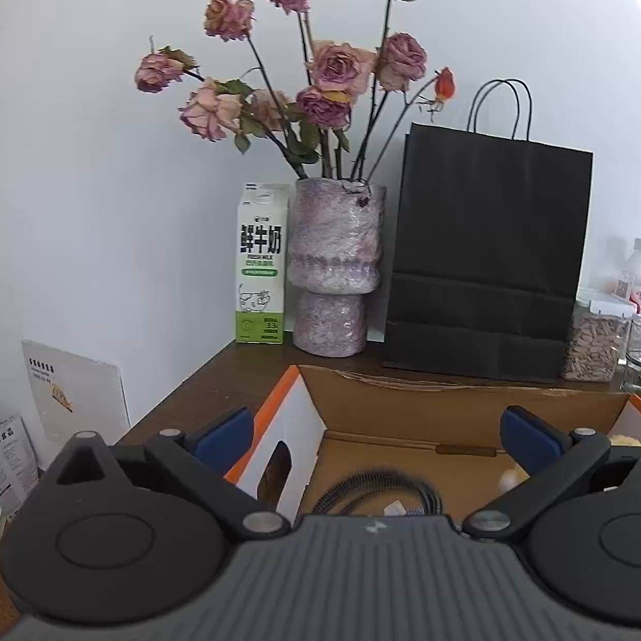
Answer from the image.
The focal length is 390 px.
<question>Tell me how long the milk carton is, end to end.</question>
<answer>23.6 cm</answer>
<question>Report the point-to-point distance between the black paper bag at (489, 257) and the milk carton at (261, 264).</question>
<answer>31.4 cm</answer>
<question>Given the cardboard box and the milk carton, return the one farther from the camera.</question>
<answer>the milk carton</answer>
